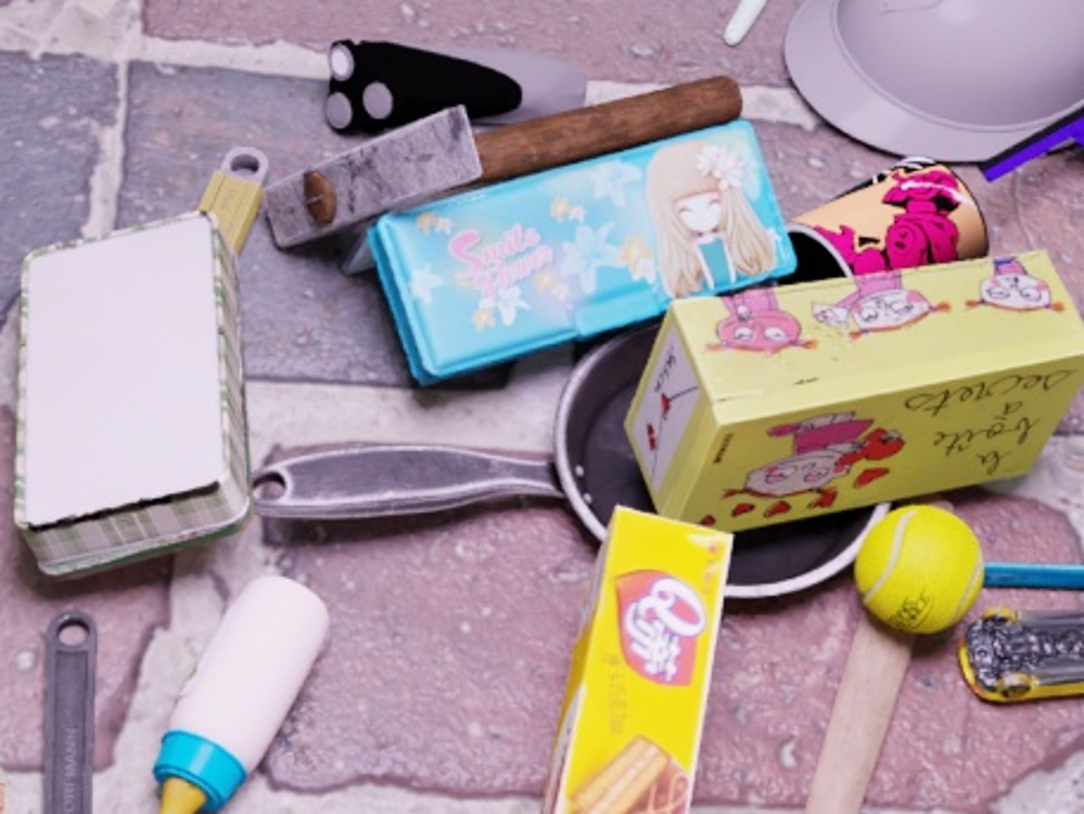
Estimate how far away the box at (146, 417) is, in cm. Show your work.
Opposite edges: (132, 229), (132, 562)
Physical size ≈ 17.4 cm
Size in the image = 562 - 229 = 333 px
Focal length ≈ 2180 px
Depth = focal length × physical size / size in the image = 2180 × 17.4 / 333 = 113.9 cm
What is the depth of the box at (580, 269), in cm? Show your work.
Opposite edges: (386, 306), (774, 189)
Physical size ≈ 23.0 cm
Size in the image = √((774 - 386)² + (306 - 189)²) = 405 px
Depth = focal length × physical size / size in the image = 2180 × 23.0 / 405 = 123.8 cm
